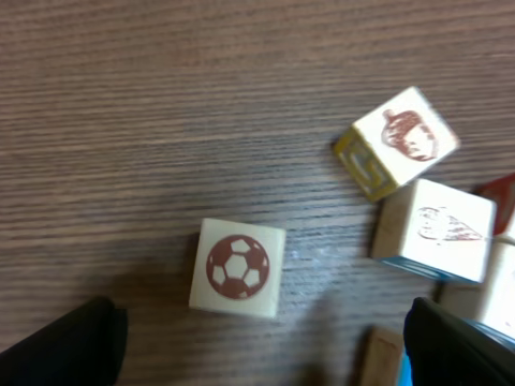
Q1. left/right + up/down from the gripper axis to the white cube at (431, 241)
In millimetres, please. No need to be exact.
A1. Right by 64 mm and up by 3 mm

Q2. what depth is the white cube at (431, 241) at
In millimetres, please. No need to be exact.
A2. 122 mm

